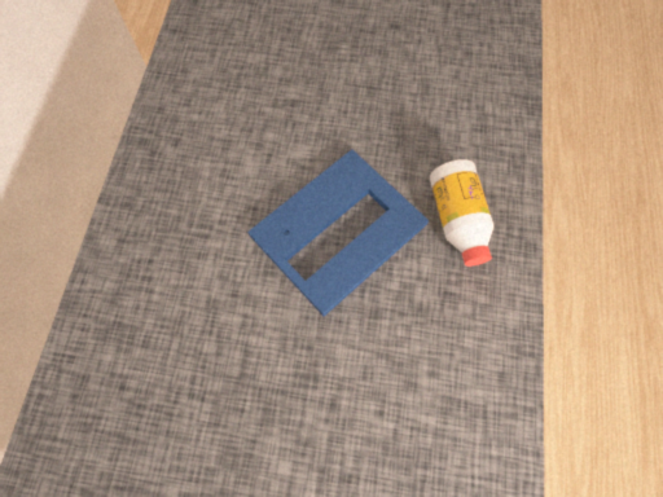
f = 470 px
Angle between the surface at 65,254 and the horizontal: 90°
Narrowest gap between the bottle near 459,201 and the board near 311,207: 14 mm
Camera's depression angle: 69°
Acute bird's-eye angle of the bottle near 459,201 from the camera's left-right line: 80°
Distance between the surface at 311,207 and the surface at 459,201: 173 mm
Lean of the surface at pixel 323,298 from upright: 90°
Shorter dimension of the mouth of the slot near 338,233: 37 mm
